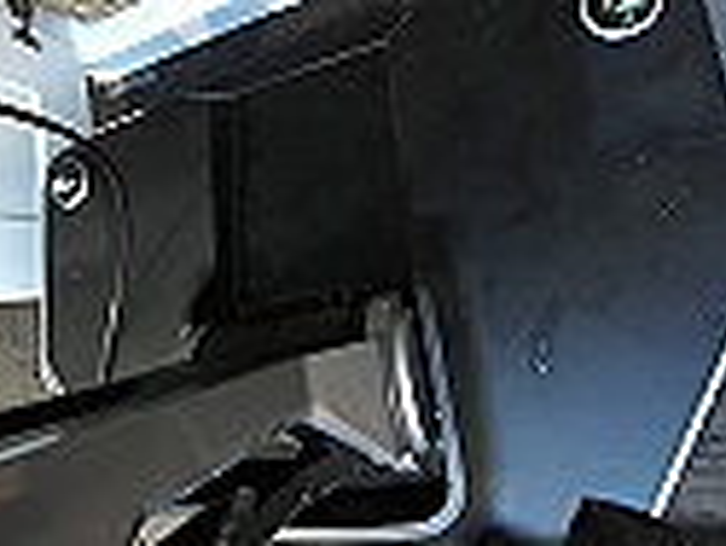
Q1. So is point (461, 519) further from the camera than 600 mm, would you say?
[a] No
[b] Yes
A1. a

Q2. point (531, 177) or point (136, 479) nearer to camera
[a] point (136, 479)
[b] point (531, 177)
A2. a

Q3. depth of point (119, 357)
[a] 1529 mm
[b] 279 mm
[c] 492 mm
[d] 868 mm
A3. c

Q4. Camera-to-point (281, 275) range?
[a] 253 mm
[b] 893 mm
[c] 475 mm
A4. c

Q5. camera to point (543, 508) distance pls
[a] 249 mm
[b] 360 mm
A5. b

